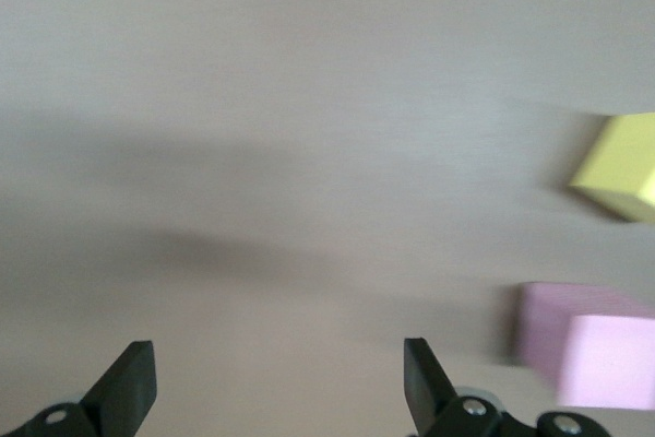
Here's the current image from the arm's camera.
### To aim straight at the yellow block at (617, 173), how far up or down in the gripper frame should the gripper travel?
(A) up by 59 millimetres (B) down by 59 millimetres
(A)

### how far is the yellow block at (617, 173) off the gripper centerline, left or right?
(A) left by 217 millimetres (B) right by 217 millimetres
(B)

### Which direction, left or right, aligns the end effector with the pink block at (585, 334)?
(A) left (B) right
(B)

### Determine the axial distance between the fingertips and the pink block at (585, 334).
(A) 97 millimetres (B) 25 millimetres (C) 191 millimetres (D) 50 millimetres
(A)

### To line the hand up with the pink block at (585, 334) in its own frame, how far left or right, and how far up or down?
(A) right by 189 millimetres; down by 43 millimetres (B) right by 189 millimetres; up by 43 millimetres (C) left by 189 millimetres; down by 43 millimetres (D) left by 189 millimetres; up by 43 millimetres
(A)

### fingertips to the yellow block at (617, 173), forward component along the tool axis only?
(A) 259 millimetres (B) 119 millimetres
(B)

